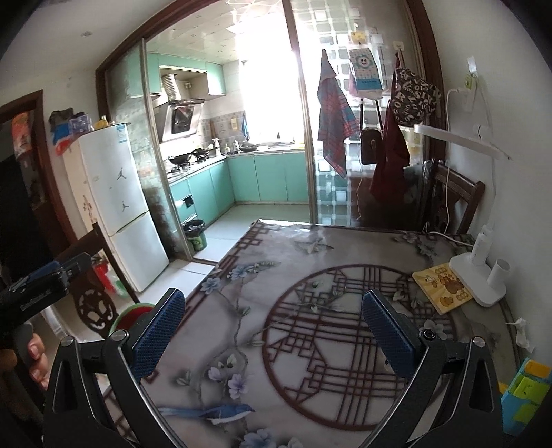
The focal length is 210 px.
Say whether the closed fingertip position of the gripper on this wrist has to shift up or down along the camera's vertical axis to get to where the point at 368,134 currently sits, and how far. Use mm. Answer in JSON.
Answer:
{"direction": "up", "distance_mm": 502}

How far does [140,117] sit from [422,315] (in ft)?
7.104

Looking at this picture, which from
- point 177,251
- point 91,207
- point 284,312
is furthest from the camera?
point 177,251

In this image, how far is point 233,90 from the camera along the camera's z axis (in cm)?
286.7

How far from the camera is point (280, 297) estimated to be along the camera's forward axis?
1.616 feet

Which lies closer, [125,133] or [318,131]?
[318,131]

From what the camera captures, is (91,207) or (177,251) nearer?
(91,207)

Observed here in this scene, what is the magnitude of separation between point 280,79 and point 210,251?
2.599 m

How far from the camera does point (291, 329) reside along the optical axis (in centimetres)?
40.5

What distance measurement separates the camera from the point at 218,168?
2735mm

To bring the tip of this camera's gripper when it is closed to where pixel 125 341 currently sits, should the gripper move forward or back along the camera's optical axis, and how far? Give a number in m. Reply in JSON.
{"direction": "back", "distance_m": 0.067}

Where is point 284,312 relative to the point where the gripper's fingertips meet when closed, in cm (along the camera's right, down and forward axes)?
(2.7, 15.8, 31.9)

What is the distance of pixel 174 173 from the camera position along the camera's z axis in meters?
2.186

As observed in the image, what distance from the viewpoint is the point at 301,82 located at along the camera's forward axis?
943 millimetres

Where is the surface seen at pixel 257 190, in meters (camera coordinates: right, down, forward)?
(-0.205, -0.519, 3.012)

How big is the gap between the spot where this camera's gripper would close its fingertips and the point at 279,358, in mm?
306

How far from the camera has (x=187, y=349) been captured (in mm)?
372

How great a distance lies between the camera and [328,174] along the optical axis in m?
1.186

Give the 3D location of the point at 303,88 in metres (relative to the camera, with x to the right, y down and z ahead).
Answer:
(0.169, -0.747, 0.955)

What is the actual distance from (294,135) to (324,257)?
271.6cm

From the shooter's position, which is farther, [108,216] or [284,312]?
[108,216]

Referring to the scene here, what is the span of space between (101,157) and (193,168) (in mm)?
1262

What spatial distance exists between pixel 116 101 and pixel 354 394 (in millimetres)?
2578

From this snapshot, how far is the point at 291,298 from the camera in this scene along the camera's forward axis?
19.05 inches

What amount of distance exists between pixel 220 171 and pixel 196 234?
1.094 meters

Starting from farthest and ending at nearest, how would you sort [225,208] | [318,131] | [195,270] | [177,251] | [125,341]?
[225,208] > [177,251] > [195,270] > [318,131] > [125,341]

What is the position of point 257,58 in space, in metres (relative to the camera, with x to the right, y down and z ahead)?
(-0.222, -2.618, 2.511)
